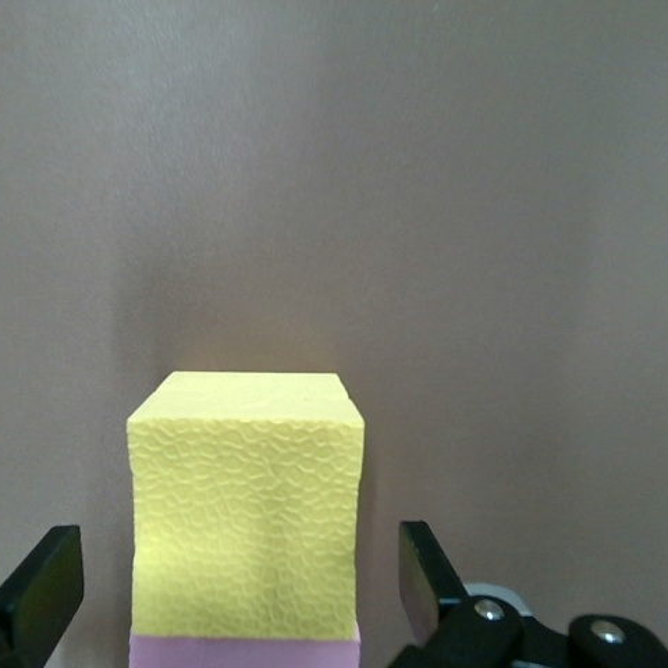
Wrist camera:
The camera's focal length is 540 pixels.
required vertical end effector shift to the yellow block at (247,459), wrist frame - 33 millimetres up
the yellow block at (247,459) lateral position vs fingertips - 3 millimetres right
